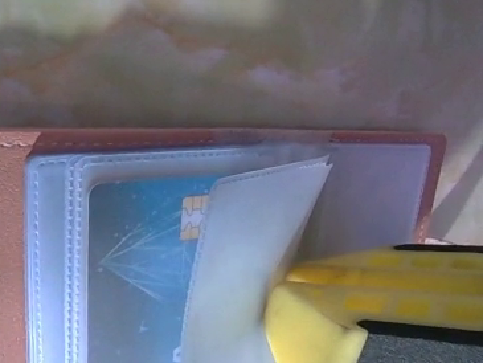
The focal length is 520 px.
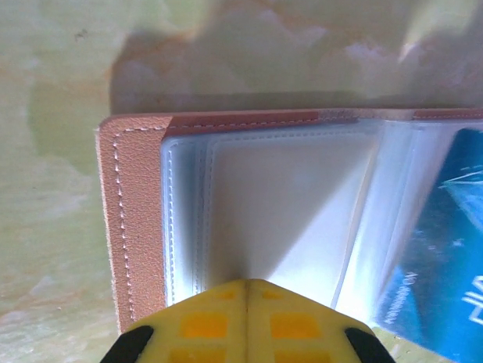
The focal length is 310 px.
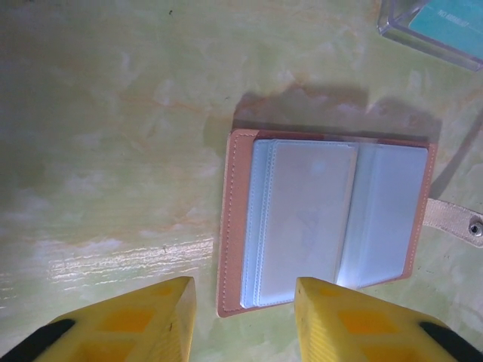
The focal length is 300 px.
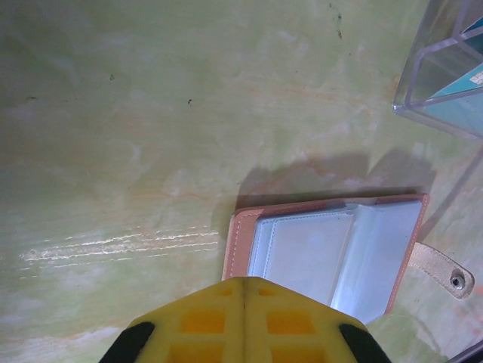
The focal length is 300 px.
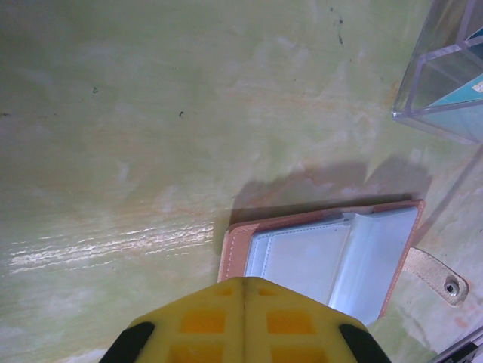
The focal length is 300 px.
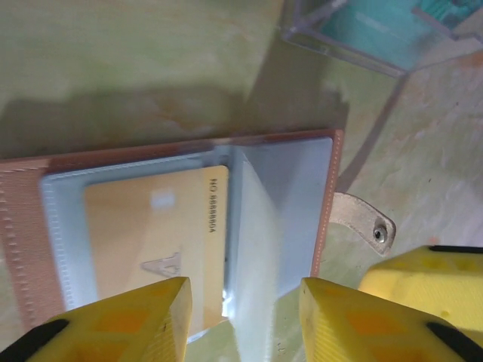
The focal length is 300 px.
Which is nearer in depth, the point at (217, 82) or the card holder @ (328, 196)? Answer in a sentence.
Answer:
Out of the point at (217, 82) and the card holder @ (328, 196), closest to the camera is the point at (217, 82).
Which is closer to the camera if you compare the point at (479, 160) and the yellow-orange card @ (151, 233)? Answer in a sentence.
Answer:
Of the yellow-orange card @ (151, 233) and the point at (479, 160), the one nearer the lens is the yellow-orange card @ (151, 233).
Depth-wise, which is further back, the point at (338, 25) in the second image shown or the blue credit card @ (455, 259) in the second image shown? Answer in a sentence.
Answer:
Of the point at (338, 25) in the second image shown and the blue credit card @ (455, 259) in the second image shown, the camera is farther from the blue credit card @ (455, 259) in the second image shown.
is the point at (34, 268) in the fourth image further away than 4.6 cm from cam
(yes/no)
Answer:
Yes
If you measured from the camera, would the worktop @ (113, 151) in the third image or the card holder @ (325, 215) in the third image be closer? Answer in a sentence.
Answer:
Of the two, the worktop @ (113, 151) in the third image and the card holder @ (325, 215) in the third image, the one nearest the camera is the worktop.
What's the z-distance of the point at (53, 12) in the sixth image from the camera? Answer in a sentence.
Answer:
The point at (53, 12) in the sixth image has a depth from the camera of 8.3 cm.
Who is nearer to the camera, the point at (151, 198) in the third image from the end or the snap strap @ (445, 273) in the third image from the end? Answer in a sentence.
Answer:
Between the point at (151, 198) in the third image from the end and the snap strap @ (445, 273) in the third image from the end, the lens is nearest to the point at (151, 198) in the third image from the end.
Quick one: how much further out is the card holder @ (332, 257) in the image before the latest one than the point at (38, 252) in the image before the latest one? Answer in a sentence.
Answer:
The card holder @ (332, 257) in the image before the latest one is more remote from the camera than the point at (38, 252) in the image before the latest one by 6.6 cm.
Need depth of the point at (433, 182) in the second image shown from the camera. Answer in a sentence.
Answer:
Relative to the camera, the point at (433, 182) in the second image shown sits at a depth of 12.2 cm.
